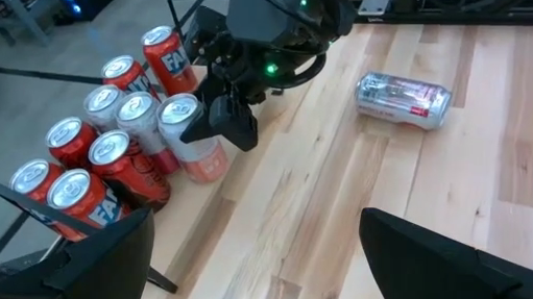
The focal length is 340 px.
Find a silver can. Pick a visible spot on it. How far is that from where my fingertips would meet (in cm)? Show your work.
Where the fingertips would meet: pixel (258, 222), depth ≈ 11.0 cm
Silver can: pixel (403, 100), depth ≈ 47.9 cm
Ahead = object depth - fingertip depth = 47.9 - 11.0 = 36.9 cm
Right of the fingertips ≈ 24.1 cm
Down from the fingertips ≈ -10.9 cm
Straight-line distance = sqrt(ahead^2 + right^2 + down^2) = sqrt(36.9^2 + 24.1^2 + (-10.9)^2) = 45.4 cm
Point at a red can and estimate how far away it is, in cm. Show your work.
Position in the image: (71, 134)
Edges: (64, 165), (75, 117)
Size in pixels = sqrt((75 - 64)^2 + (165 - 117)^2) = 49 px
Physical size ≈ 6.9 cm
Depth = focal length * physical size / size in pixels = 340 * 6.9 / 49 = 47.9 cm
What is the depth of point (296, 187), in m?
0.50
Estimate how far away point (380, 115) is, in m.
0.51
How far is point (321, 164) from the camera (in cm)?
51.4
